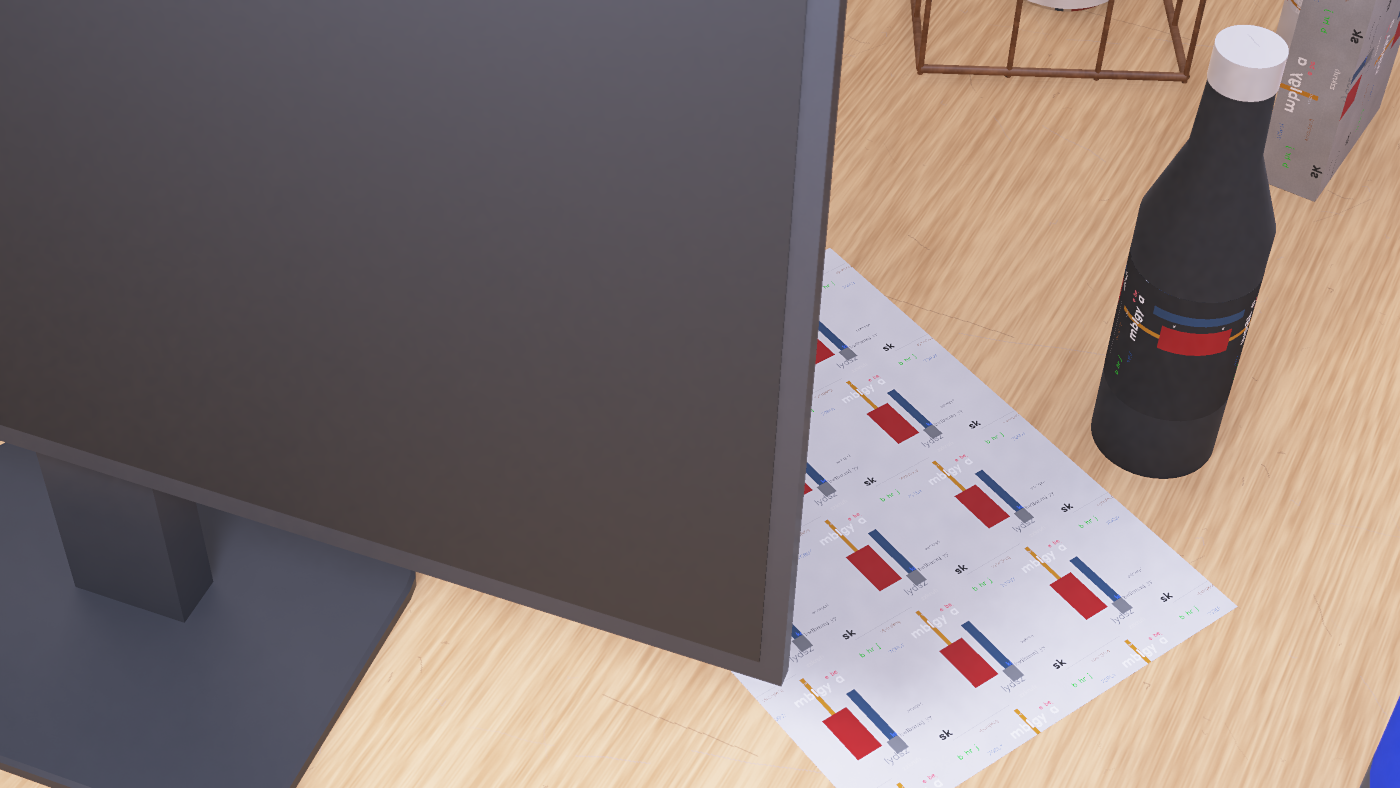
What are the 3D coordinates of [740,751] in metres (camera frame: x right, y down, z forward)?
(0.017, 0.151, 0.892)

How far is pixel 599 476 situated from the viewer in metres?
0.734

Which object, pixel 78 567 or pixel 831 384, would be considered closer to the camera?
pixel 78 567

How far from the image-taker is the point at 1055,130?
1.196 m

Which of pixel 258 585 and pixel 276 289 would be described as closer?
pixel 276 289

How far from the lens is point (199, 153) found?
0.695 meters

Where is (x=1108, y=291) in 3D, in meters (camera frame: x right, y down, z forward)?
(0.214, -0.054, 1.101)

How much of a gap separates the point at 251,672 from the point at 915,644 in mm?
290

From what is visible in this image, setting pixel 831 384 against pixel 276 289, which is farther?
pixel 831 384

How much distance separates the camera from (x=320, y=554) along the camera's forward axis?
950 millimetres

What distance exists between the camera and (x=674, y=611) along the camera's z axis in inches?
30.36

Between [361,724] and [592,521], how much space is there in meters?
0.203

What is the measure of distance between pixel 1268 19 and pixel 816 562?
52.3 cm

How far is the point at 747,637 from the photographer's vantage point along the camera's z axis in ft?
2.513

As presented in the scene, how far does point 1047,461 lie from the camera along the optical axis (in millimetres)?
1014

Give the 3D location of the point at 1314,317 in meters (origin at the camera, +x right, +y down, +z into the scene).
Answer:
(0.318, -0.040, 1.091)

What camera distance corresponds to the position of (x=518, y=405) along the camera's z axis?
72.4cm

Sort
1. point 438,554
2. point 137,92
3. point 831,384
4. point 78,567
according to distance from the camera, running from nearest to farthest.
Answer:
point 137,92 → point 438,554 → point 78,567 → point 831,384

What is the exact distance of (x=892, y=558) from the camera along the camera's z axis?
969mm

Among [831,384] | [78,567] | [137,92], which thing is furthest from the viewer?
[831,384]

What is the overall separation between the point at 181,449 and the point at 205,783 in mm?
146

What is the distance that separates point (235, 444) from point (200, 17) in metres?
0.201

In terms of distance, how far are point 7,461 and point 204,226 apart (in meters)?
0.320
